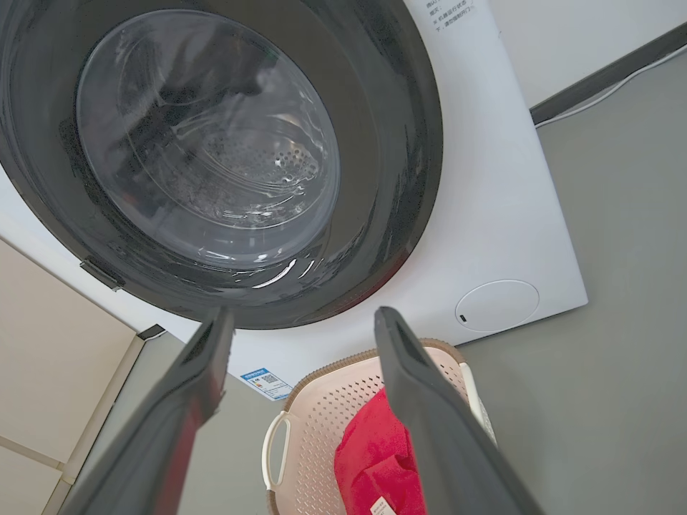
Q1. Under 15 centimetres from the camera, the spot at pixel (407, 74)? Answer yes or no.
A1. No

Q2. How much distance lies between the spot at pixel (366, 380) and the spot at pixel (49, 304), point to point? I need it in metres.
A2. The direct distance between the spot at pixel (366, 380) and the spot at pixel (49, 304) works out to 1.43 metres.

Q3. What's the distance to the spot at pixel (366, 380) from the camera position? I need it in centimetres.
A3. Seen from the camera, the spot at pixel (366, 380) lies at a depth of 56 centimetres.

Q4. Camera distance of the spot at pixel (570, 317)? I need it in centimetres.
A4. The spot at pixel (570, 317) lies at roughly 58 centimetres from the camera.

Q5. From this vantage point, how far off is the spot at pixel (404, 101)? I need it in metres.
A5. Seen from the camera, the spot at pixel (404, 101) lies at a depth of 0.34 metres.

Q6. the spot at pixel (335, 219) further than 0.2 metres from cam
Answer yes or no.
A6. Yes

